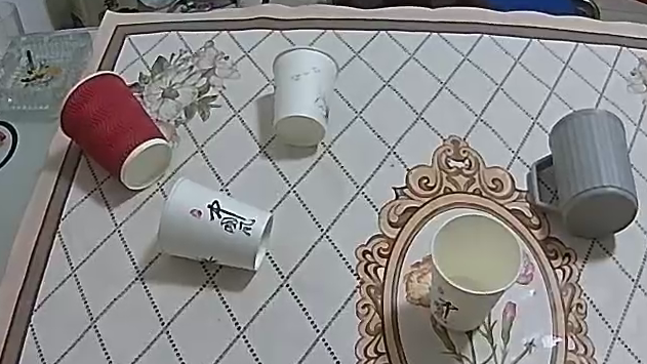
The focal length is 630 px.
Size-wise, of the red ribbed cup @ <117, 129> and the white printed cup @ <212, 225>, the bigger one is the red ribbed cup.
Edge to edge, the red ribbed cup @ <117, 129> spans 77 mm.
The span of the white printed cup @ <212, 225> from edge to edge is 63 mm.
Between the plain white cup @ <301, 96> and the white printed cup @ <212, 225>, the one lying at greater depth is the plain white cup.
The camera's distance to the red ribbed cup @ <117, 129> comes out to 611 mm.
